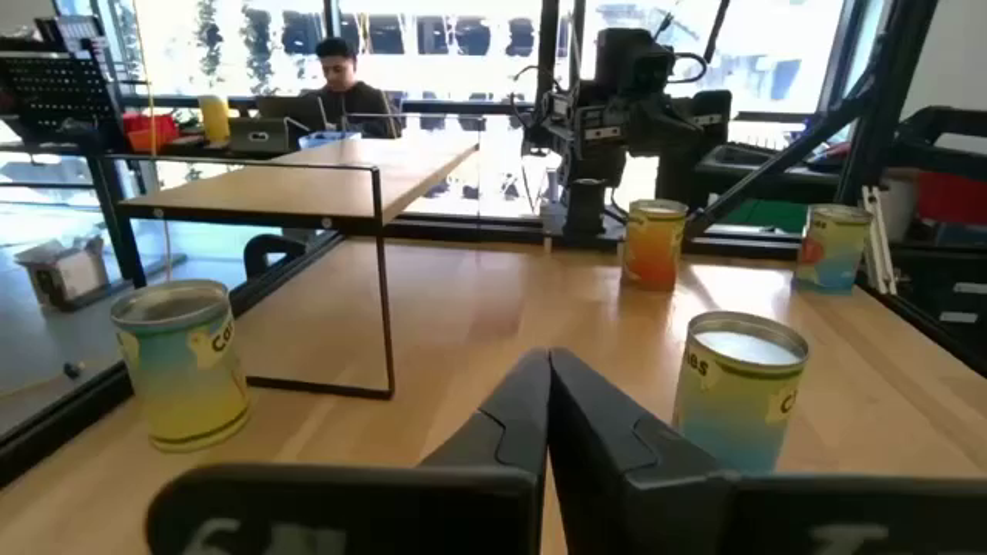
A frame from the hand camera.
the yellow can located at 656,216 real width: 62 mm
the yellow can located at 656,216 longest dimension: 104 mm
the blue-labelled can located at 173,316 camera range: 330 mm
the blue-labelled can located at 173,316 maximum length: 114 mm
